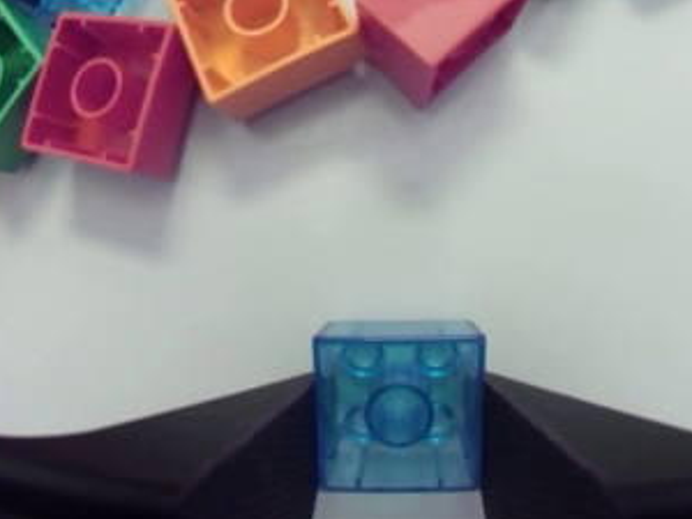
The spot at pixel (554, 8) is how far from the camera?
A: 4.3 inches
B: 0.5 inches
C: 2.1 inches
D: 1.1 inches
A
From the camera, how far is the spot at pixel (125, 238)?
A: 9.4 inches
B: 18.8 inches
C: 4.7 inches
C
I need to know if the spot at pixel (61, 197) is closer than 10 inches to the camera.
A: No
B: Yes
B
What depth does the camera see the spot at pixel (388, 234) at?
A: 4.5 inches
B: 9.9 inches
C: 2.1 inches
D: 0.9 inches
A
